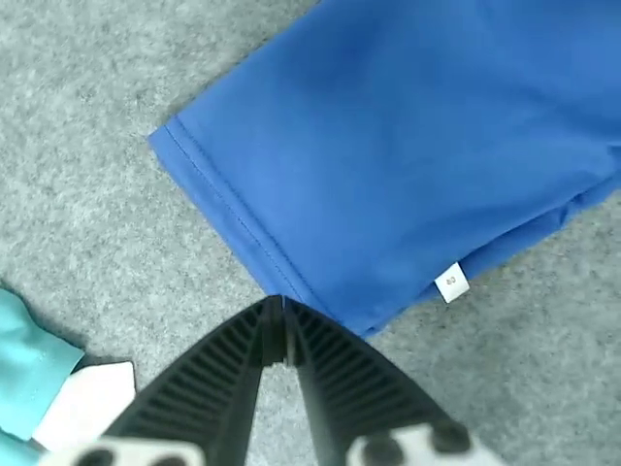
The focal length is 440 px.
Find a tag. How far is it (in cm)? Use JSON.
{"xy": [451, 283], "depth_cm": 22.8}
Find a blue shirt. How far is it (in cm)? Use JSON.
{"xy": [408, 146], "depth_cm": 21.5}
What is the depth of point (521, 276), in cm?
23.1
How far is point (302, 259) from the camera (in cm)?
23.1
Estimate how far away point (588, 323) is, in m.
0.23
